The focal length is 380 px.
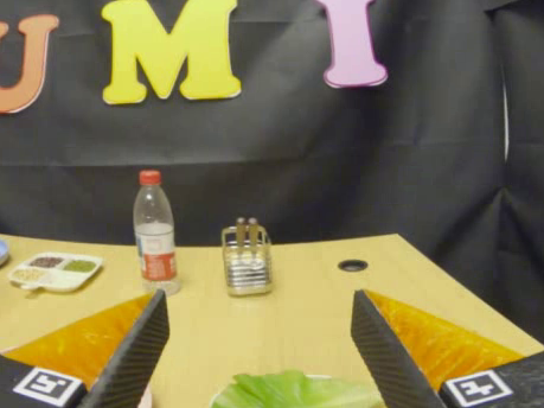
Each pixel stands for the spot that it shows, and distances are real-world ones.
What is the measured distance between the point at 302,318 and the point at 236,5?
32.76 inches

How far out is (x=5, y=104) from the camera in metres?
0.830

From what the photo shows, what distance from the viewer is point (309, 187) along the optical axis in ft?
3.194

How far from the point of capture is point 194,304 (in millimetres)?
581

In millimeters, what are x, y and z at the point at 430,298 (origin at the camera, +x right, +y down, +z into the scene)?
(242, 181, 547)

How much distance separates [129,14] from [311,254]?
809 millimetres

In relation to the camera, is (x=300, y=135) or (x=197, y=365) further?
(x=300, y=135)

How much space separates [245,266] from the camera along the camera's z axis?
2.005 feet

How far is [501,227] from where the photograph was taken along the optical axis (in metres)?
0.990

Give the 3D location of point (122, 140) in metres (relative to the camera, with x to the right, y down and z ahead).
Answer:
(-0.379, -0.170, 0.904)

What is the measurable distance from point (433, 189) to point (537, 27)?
1.866ft

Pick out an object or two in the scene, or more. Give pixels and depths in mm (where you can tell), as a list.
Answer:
- small divided dish (55,272): 630 mm
- clear bottle (154,234)
- wooden worktop (218,320): 527 mm
- metal holder (247,259): 611 mm

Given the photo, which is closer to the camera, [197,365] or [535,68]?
[197,365]

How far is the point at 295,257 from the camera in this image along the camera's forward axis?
31.23 inches

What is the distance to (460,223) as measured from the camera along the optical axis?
0.998 metres

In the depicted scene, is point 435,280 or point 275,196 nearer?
point 435,280

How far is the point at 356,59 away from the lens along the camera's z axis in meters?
0.883

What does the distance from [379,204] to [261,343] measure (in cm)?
64.3
